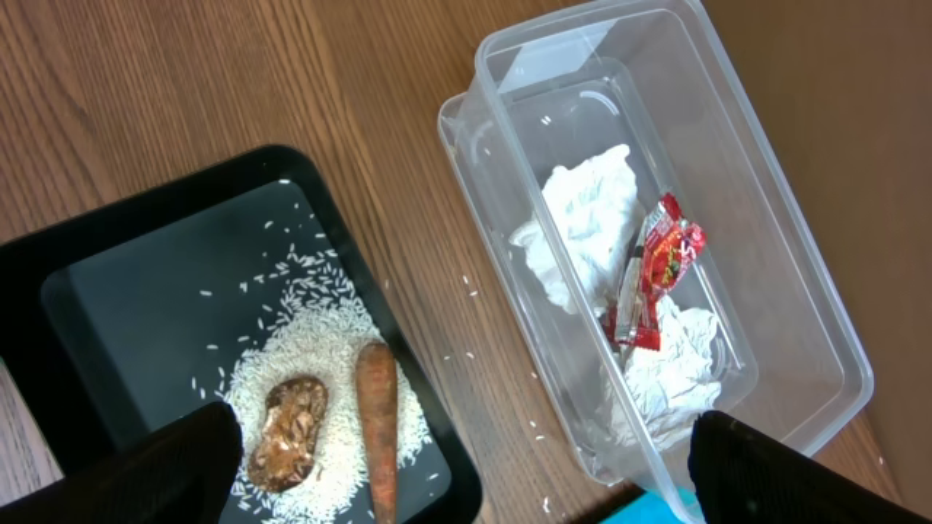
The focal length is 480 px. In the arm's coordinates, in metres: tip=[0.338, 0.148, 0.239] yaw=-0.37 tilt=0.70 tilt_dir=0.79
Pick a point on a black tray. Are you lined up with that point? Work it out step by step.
Black tray: at (108, 275)
Where the gripper would land, going straight down: (355, 372)
Gap right in the image: about -0.150 m
Gap up in the image: about 0.057 m
Image right, in the arm's axes = (cos(yaw), sin(yaw)) = (cos(-0.37), sin(-0.37)) = (0.932, -0.362)
Image up, in the arm's axes = (-sin(yaw), cos(yaw)) = (0.362, 0.932)
Move = gap right * image right + gap up * image up = -0.150 * (0.932, -0.362) + 0.057 * (0.362, 0.932) = (-0.119, 0.107) m
Target = tip + move = (0.338, 0.148) + (-0.119, 0.107) = (0.219, 0.255) m
Distance to move = sqrt((-0.119)^2 + 0.107^2) = 0.160 m
Lined up (within 0.02 m)? 0.160 >= 0.02, so no
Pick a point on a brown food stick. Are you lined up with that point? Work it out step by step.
Brown food stick: at (376, 377)
Where the gripper would land, going straight down: (355, 372)
Gap right in the image: about 0.012 m
Gap up in the image: about -0.003 m
Image right, in the arm's axes = (cos(yaw), sin(yaw)) = (cos(-0.37), sin(-0.37)) = (0.932, -0.362)
Image up, in the arm's axes = (-sin(yaw), cos(yaw)) = (0.362, 0.932)
Move = gap right * image right + gap up * image up = 0.012 * (0.932, -0.362) + (-0.003) * (0.362, 0.932) = (0.010, -0.007) m
Target = tip + move = (0.338, 0.148) + (0.010, -0.007) = (0.348, 0.141) m
Distance to move = sqrt(0.010^2 + (-0.007)^2) = 0.012 m
Lined up (within 0.02 m)? 0.012 < 0.02, so yes
